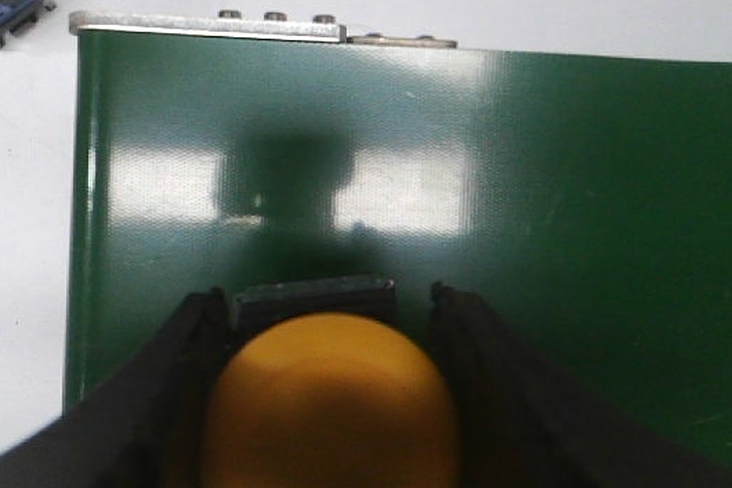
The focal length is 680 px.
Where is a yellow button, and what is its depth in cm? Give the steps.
Position in the image: (332, 434)
Edges: (206, 429), (457, 429)
Size in the image = 457 - 206 = 251 px
Actual size ≈ 3.8 cm
Depth = focal length · actual size / size in the image = 680 · 3.8 / 251 = 10.3 cm
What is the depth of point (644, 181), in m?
0.201
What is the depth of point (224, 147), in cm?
19.8
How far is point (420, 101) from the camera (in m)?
0.199
